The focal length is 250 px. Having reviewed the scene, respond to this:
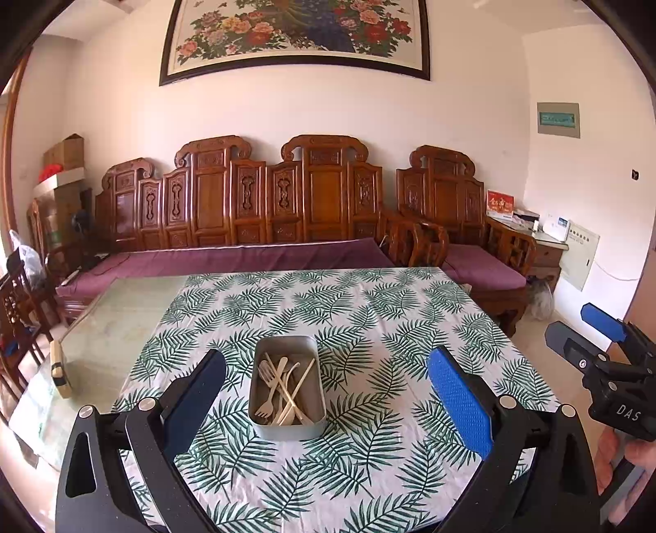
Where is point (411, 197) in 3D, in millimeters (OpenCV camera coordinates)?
(541, -522, 1499)

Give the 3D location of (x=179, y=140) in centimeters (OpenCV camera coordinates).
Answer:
(-95.8, -89.9, 124.7)

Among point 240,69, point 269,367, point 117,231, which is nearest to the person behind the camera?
point 269,367

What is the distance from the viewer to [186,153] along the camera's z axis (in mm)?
1268

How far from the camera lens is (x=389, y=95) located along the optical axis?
1266mm

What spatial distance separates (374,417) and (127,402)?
1.617ft

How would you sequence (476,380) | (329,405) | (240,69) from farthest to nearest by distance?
(240,69) > (329,405) > (476,380)

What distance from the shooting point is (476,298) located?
42.08 inches

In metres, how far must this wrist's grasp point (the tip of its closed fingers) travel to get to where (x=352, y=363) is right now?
0.413

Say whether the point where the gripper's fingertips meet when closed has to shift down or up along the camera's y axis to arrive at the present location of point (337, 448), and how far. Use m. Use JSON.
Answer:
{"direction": "down", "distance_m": 0.236}

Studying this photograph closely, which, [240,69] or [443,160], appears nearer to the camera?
[240,69]

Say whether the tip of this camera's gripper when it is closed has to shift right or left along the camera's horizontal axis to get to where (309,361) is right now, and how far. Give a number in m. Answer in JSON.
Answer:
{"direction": "left", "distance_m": 0.038}

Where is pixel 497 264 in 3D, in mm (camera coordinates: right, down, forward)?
(1006, -86, 1253)

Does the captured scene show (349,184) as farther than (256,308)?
Yes

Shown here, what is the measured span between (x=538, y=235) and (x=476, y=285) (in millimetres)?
884

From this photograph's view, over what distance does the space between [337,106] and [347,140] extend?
0.247 m

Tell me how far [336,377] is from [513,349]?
0.475 m

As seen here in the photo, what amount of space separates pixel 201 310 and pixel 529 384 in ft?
2.882

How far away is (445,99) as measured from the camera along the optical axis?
127.4 centimetres

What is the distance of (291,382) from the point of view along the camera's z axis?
17.92 inches

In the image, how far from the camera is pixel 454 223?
154.6cm

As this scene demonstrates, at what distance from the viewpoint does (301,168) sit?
1.389 m

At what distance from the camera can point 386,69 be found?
1160 mm

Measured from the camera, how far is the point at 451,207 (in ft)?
4.983

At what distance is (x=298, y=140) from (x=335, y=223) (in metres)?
0.557

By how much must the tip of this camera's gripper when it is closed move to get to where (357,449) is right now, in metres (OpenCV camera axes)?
(0.048, 0.238, 0.204)

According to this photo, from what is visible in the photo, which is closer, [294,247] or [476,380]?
[476,380]
